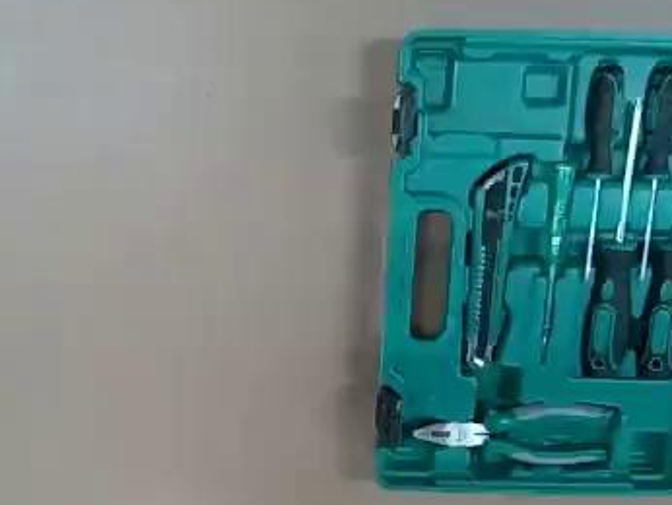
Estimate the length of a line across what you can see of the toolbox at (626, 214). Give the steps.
Real size ≈ 35.3 cm
Edge pixels: (621, 492), (630, 35)
Size in the image = √((630 - 621)² + (492 - 35)²) = 457 px
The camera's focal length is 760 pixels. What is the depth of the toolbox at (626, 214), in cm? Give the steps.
Distance = focal length × real size / size in the image = 760 × 35.3 / 457 = 58.7 cm
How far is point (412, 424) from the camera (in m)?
0.61
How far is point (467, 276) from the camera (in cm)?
57.8
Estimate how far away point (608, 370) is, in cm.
59.1
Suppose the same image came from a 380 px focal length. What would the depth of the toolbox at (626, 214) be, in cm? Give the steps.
Distance = focal length × real size / size in the image = 380 × 35.3 / 457 = 29.4 cm
